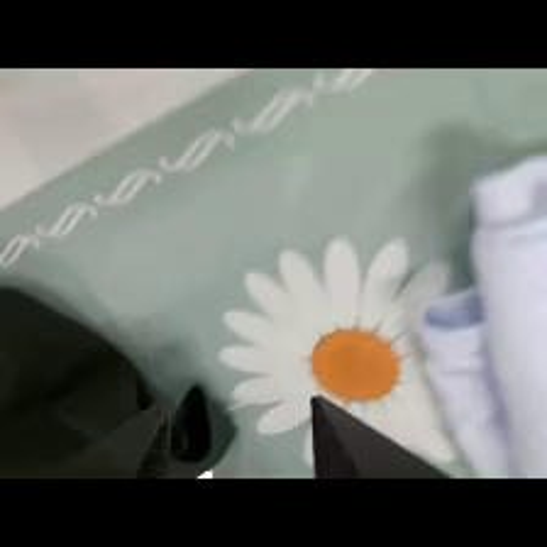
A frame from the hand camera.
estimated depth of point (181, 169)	240 millimeters.
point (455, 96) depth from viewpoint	208 millimeters.
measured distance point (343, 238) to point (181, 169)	75 millimeters.
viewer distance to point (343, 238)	238 millimeters.
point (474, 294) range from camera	223 millimeters.
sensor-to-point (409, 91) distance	210 millimeters.
